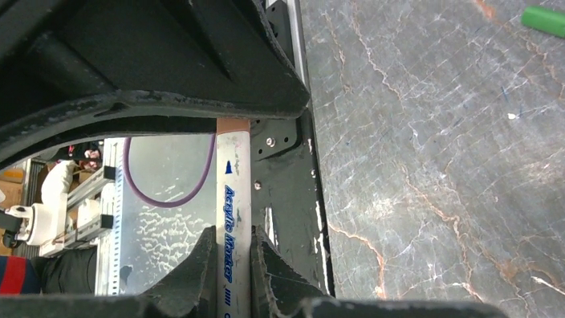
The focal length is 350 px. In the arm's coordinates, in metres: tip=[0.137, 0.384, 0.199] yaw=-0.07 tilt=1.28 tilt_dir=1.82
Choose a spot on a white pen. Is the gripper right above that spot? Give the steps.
White pen: pixel (233, 201)
Going straight down, the gripper lands at: (410, 256)
Error right in the image ≈ 0.022 m (measured parallel to the ground, though from here the point appears left of the landing spot)
Error up in the image ≈ 0.007 m
Image right, in the arm's axes = (cos(yaw), sin(yaw)) = (cos(-0.07), sin(-0.07)) = (0.998, -0.070)
Image up, in the arm's axes = (-sin(yaw), cos(yaw)) = (0.070, 0.998)
Move = error right × image right + error up × image up = 0.022 × (0.998, -0.070) + 0.007 × (0.070, 0.998) = (0.022, 0.005) m
New position = tip + move = (0.137, 0.384) + (0.022, 0.005) = (0.159, 0.389) m
Length of the move = √(0.022² + 0.005²) = 0.023 m
Lined up (within 0.02 m)? 0.023 ≥ 0.02, so no
